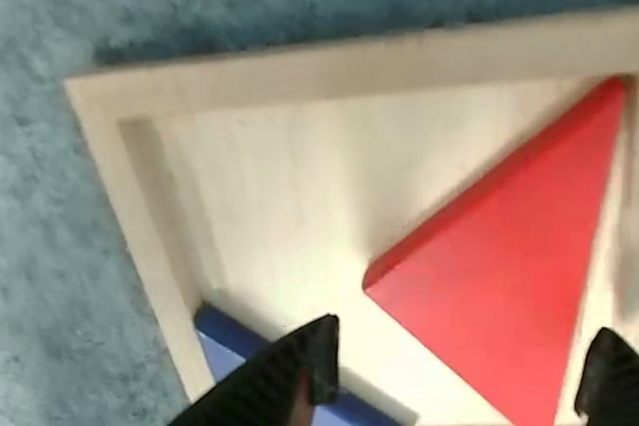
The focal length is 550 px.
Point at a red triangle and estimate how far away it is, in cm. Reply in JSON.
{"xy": [502, 267], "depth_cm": 12.0}
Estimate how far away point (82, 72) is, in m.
0.112
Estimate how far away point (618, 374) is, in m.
0.100
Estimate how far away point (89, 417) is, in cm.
17.6
